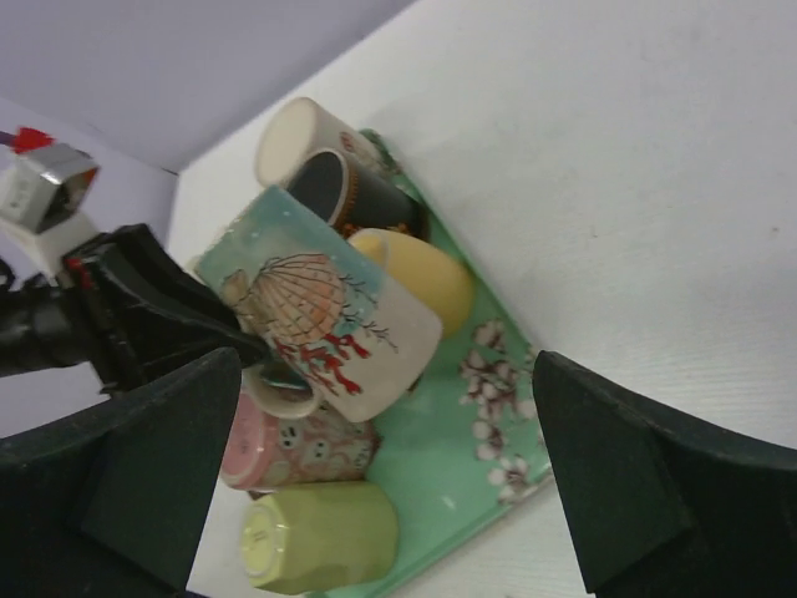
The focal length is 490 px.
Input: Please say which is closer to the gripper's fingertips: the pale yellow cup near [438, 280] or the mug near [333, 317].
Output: The mug
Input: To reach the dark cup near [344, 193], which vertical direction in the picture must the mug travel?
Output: Up
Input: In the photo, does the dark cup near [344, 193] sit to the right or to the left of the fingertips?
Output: Left
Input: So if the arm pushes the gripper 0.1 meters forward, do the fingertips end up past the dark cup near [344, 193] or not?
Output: No
